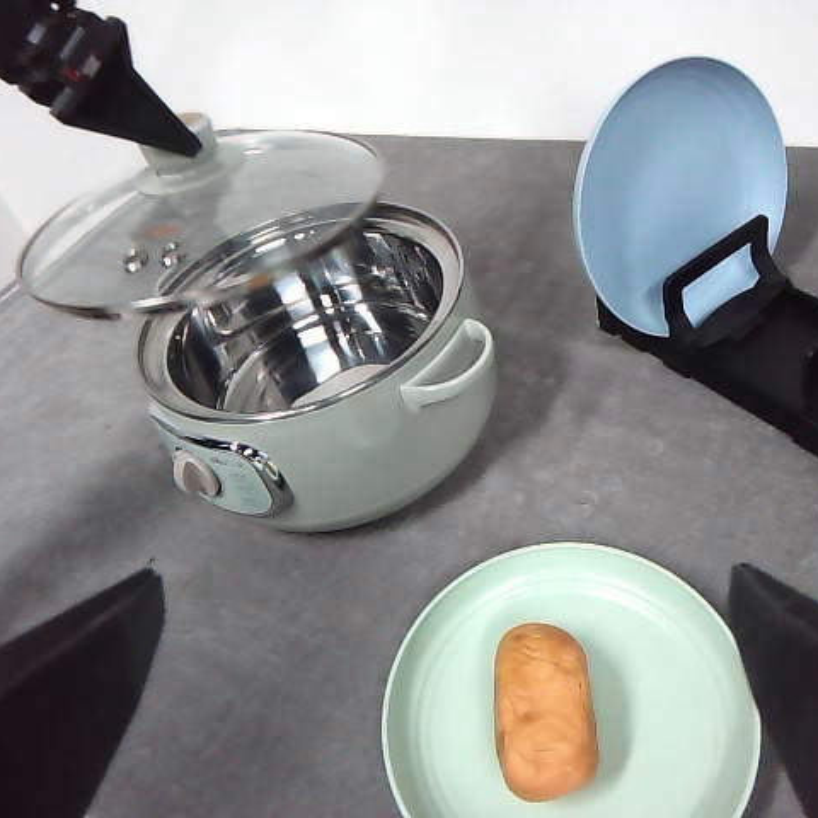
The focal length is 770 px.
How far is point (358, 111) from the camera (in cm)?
100.1
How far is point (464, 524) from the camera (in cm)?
54.2
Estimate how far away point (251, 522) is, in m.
0.59
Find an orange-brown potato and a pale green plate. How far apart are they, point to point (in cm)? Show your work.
Orange-brown potato: pixel (546, 711), depth ≈ 38.5 cm
Pale green plate: pixel (449, 680), depth ≈ 45.5 cm
Gap in the image plane ≈ 4.9 cm
Depth gap = 45.5 − 38.5 = 7.0 cm
Distance = √(gap in the image plane² + depth gap²) = √(4.9² + 7.0²) = 8.5 cm
